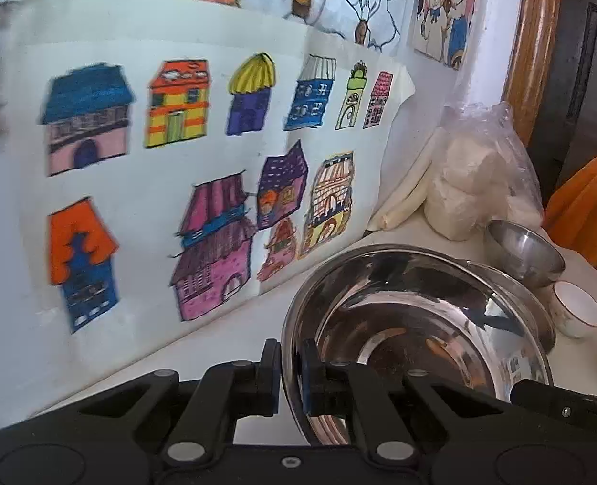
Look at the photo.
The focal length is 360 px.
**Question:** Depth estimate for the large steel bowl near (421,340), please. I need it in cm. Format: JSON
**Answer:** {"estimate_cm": 19.0}

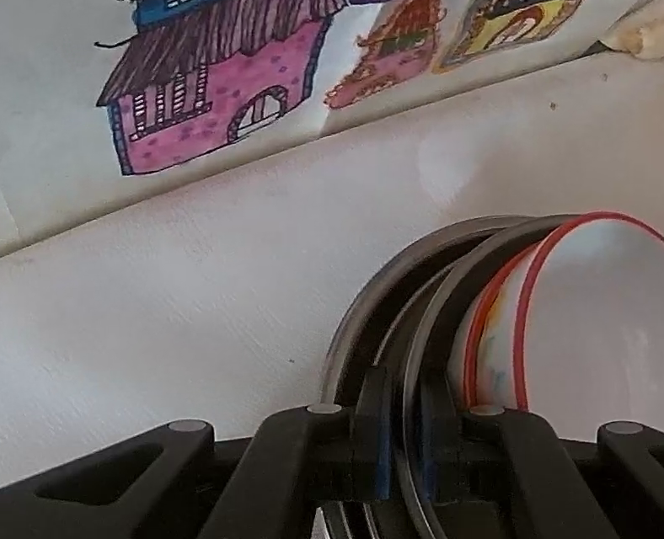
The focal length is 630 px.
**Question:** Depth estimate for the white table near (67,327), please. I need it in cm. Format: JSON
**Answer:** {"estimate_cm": 18.6}

